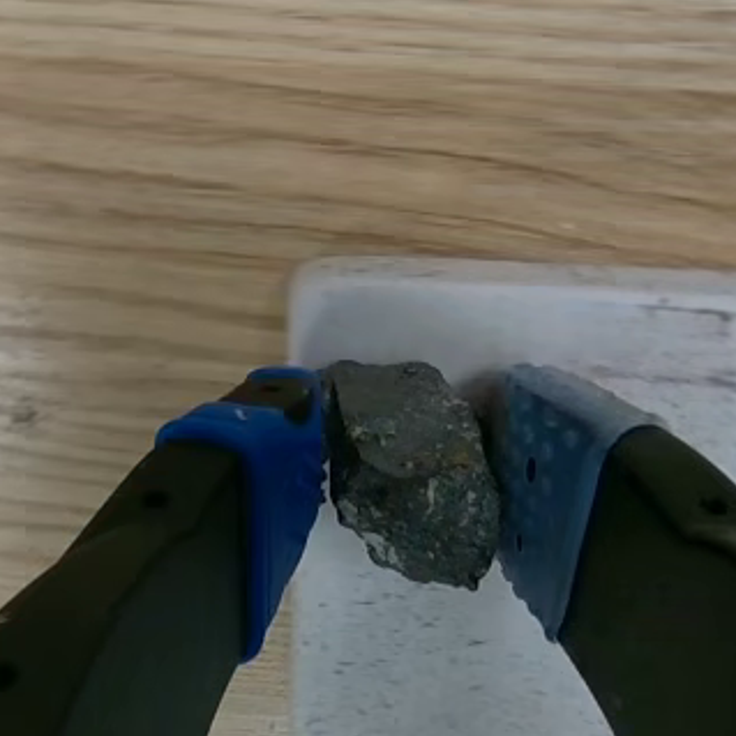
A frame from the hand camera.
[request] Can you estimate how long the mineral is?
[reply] approximately 3.1 cm
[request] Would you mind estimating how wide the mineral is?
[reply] approximately 2.2 cm
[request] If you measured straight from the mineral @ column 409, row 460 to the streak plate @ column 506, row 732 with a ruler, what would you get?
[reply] approximately 4.8 cm
